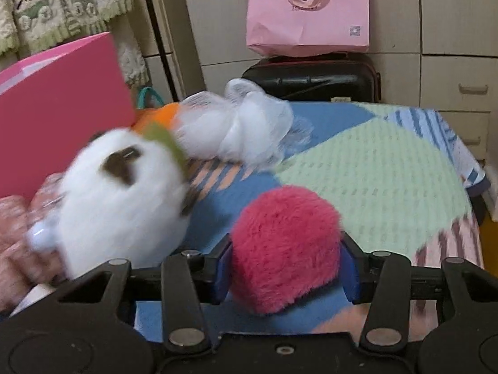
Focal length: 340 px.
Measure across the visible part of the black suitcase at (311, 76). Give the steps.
Real size ≈ 35.4 cm
Endpoints: (242, 75), (379, 78)
Size in pixels = √((379 - 242)² + (78 - 75)²) = 137 px
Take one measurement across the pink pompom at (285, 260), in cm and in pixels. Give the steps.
Real size ≈ 5.1 cm
Endpoints: (285, 186), (286, 306)
Size in pixels = √((286 - 285)² + (306 - 186)²) = 120 px
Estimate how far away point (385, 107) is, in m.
0.313
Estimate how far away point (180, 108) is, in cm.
24.1
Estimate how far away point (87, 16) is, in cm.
89.3
